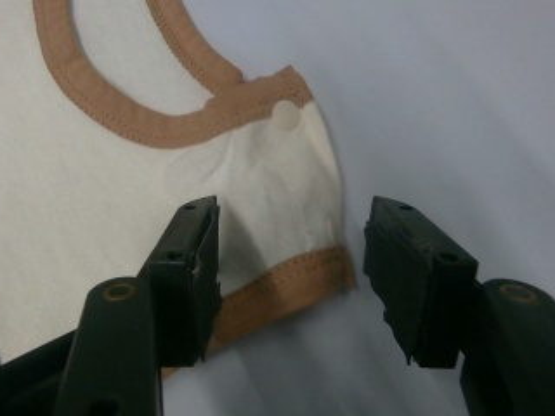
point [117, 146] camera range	11.6 cm
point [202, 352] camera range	7.2 cm
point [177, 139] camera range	11.7 cm
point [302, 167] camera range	11.3 cm
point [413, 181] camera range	11.6 cm
